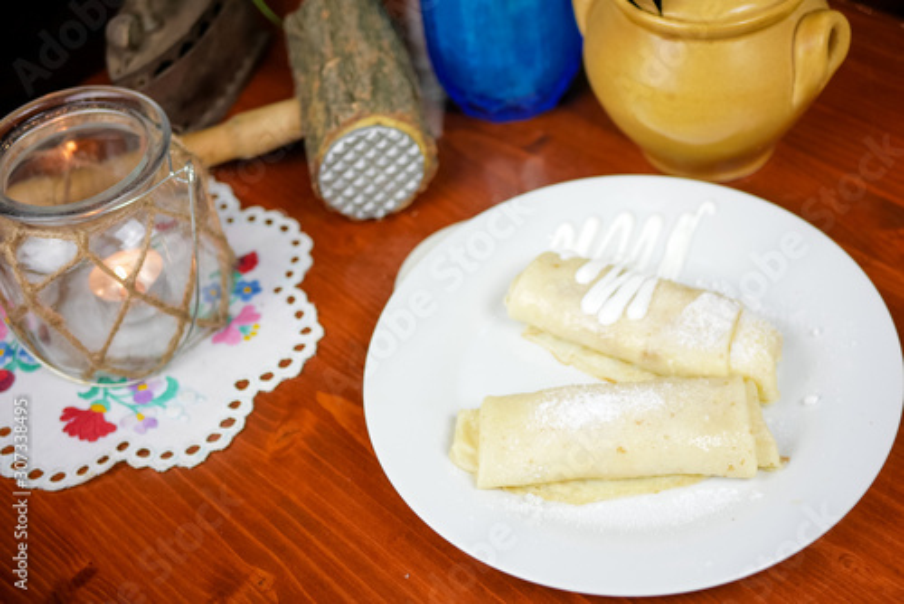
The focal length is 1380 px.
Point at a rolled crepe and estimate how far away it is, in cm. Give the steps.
Location: (617, 434)
Edges: (454, 442), (765, 427)
Size in the image = sqrt((765 - 454)**2 + (442 - 427)**2) = 311 px
Real size ~ 15.0 cm
Depth = focal length * real size / size in the image = 1380 * 15.0 / 311 = 66.6 cm
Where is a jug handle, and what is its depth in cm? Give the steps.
Location: (818, 53)
Edges: (798, 107), (832, 11)
Size in the image = sqrt((832 - 798)**2 + (107 - 11)**2) = 102 px
Real size ~ 5.4 cm
Depth = focal length * real size / size in the image = 1380 * 5.4 / 102 = 73.1 cm
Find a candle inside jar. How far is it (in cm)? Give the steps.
Location: (123, 272)
Edges: (91, 288), (161, 259)
Size in the image = sqrt((161 - 91)**2 + (288 - 259)**2) = 76 px
Real size ~ 4.1 cm
Depth = focal length * real size / size in the image = 1380 * 4.1 / 76 = 74.4 cm
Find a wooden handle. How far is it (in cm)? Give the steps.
Location: (248, 134)
Edges: (190, 151), (301, 118)
Size in the image = sqrt((301 - 190)**2 + (151 - 118)**2) = 116 px
Real size ~ 7.1 cm
Depth = focal length * real size / size in the image = 1380 * 7.1 / 116 = 84.5 cm
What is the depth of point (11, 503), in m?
0.725
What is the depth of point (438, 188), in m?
0.849
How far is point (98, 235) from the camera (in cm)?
70.7
